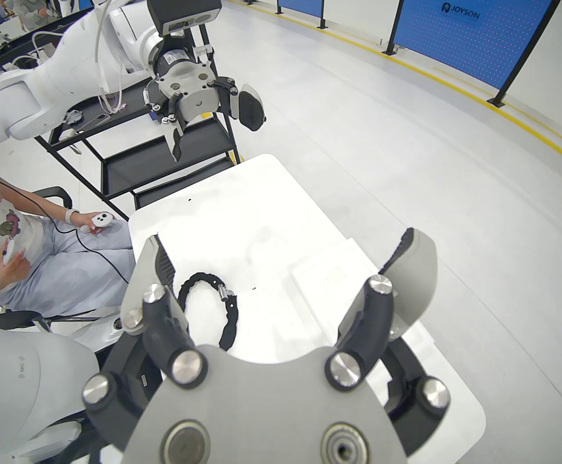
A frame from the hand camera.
From the camera, how far is pixel 279,29?
(A) 171 centimetres (B) 313 centimetres
B

How far apart, point to point, are pixel 199,320 and pixel 182,111?
(A) 30 centimetres (B) 82 centimetres (C) 18 centimetres (D) 49 centimetres
D

Please tell me the depth of pixel 485,119 as seen from the camera.
(A) 122 centimetres (B) 172 centimetres
B

